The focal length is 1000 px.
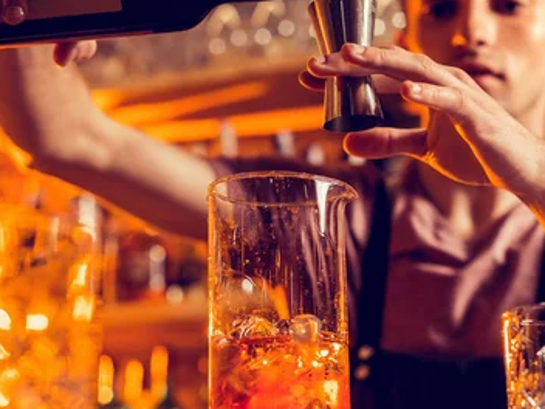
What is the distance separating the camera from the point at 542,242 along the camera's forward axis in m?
1.39

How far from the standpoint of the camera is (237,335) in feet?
2.17

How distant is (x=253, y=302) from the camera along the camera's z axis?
0.67 m

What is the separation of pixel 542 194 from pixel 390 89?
17 centimetres

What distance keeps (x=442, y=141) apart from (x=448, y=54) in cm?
42

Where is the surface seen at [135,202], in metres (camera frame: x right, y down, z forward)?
(-0.20, 0.00, 1.47)

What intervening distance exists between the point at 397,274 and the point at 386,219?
0.12 meters

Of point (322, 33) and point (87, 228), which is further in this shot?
point (322, 33)

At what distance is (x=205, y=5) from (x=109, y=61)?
1.76 m

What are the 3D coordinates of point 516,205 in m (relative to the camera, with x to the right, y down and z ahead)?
(0.36, 0.00, 1.47)

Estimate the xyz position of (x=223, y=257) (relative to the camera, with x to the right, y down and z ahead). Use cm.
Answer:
(-3, 4, 69)

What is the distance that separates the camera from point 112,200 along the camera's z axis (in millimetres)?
1466

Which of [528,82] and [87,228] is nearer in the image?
[87,228]

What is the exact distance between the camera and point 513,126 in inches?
33.1

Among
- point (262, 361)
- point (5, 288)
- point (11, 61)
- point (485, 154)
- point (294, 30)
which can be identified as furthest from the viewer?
point (294, 30)

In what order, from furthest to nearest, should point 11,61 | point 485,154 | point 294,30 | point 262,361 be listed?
point 294,30 > point 11,61 > point 485,154 > point 262,361

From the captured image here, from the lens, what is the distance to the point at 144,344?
8.38 ft

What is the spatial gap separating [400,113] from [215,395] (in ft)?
5.42

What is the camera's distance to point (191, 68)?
2.36 metres

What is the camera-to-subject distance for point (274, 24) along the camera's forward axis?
2.37m

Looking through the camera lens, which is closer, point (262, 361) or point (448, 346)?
point (262, 361)

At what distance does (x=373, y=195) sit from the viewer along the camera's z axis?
1533mm

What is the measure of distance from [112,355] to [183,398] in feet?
0.79
